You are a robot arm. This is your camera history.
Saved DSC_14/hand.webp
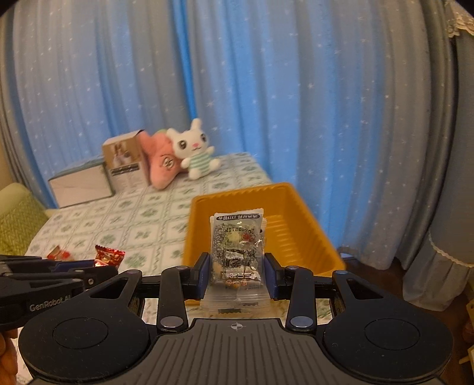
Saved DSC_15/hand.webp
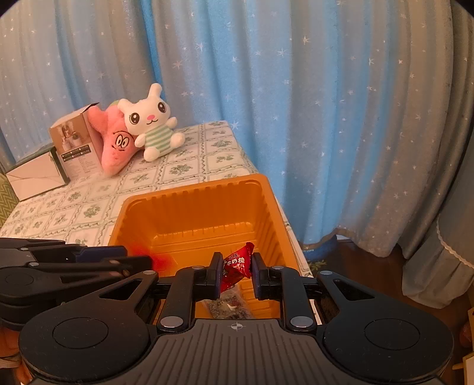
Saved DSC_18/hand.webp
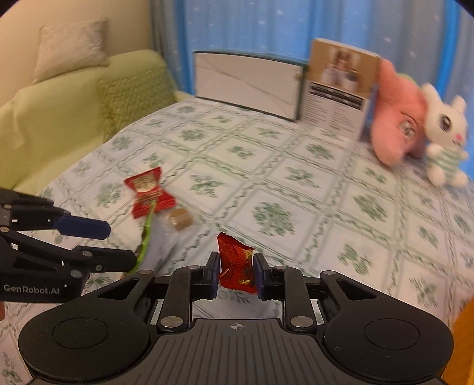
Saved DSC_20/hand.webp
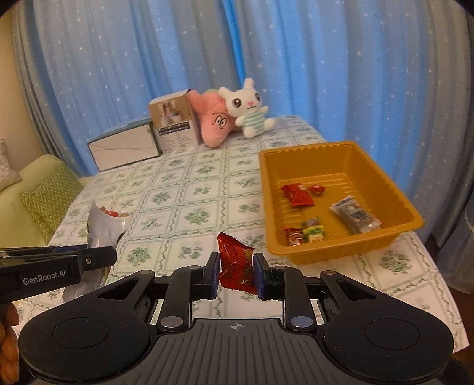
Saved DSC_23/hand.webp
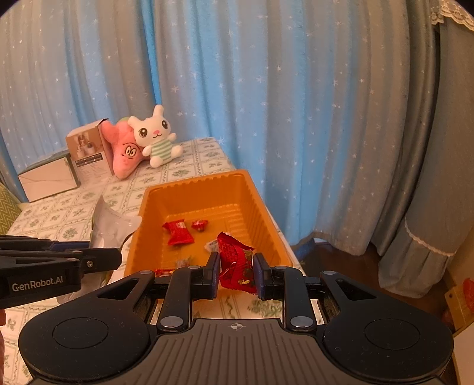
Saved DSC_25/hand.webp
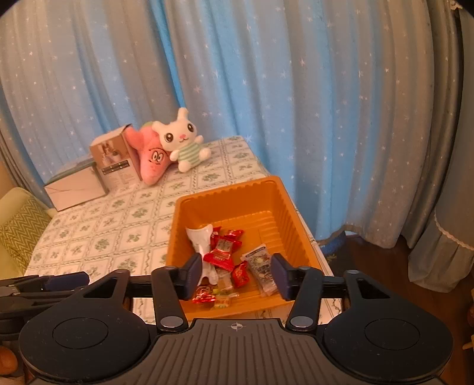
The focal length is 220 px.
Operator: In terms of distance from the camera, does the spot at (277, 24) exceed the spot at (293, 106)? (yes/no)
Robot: no
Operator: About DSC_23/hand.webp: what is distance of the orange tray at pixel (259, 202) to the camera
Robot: about 35.7 centimetres
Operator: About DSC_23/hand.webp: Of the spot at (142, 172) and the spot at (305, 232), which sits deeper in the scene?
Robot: the spot at (305, 232)
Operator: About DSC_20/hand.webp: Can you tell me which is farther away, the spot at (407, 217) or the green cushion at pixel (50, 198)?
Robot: the green cushion at pixel (50, 198)
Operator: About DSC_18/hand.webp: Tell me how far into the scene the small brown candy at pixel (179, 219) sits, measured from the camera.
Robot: about 22.6 centimetres
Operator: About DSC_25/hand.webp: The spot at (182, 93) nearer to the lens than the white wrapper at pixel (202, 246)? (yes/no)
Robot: no
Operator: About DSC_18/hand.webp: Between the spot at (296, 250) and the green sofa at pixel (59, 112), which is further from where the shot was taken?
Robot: the green sofa at pixel (59, 112)
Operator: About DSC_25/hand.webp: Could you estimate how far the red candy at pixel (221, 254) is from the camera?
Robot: about 35.0 centimetres
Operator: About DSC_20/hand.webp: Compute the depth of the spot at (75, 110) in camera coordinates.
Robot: about 103.2 centimetres
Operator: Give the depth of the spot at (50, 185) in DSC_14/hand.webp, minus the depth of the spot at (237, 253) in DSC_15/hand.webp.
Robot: 48.0 centimetres
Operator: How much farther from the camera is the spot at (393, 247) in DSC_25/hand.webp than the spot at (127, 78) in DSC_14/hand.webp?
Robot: 31.2 centimetres
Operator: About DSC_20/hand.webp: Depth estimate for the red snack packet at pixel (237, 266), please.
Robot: about 13.5 centimetres
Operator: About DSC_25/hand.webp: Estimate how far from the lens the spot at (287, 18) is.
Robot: about 56.1 centimetres
